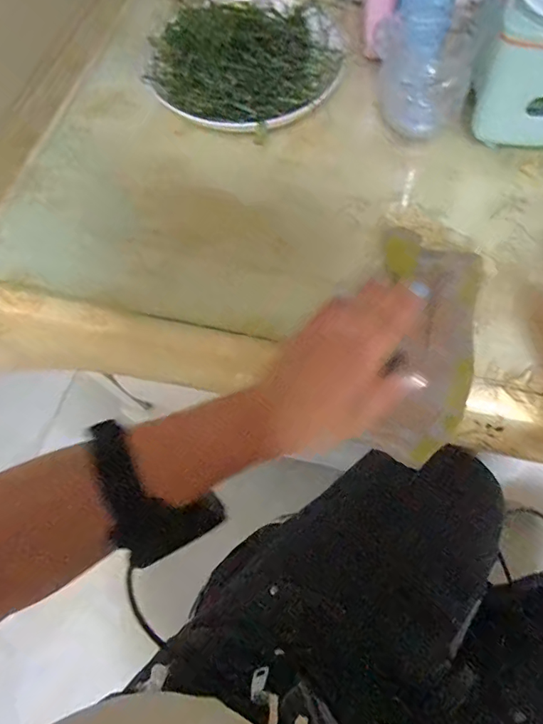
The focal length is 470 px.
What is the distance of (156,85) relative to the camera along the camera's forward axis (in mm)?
485

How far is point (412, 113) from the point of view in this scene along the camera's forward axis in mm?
469

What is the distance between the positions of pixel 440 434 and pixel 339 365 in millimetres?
133

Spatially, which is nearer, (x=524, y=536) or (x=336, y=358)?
(x=336, y=358)

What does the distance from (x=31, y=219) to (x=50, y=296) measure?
0.316 ft

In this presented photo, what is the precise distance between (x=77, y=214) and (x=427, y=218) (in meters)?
0.341

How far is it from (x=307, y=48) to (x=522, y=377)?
0.408 metres

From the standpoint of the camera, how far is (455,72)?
1.448ft

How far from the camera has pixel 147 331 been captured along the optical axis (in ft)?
1.471

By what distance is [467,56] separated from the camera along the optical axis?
1.414 feet

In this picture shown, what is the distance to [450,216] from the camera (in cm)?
43.3

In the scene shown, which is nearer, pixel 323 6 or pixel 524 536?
pixel 323 6

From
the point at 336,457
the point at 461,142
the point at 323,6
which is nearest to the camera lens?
the point at 461,142

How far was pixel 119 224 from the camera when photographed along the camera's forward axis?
47.5 cm

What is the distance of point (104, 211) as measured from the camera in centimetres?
48.7

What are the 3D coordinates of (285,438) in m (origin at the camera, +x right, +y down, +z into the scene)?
(0.010, 0.053, 0.319)

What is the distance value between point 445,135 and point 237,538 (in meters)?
0.612

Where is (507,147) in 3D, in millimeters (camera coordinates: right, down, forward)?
(240, -217, 460)

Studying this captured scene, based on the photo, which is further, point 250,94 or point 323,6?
point 323,6

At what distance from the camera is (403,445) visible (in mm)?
407

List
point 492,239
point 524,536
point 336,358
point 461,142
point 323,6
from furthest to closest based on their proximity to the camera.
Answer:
point 524,536 → point 323,6 → point 461,142 → point 492,239 → point 336,358

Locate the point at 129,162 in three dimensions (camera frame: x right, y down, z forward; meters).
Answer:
(-0.142, -0.202, 0.500)

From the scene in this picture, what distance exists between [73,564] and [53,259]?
0.946 feet
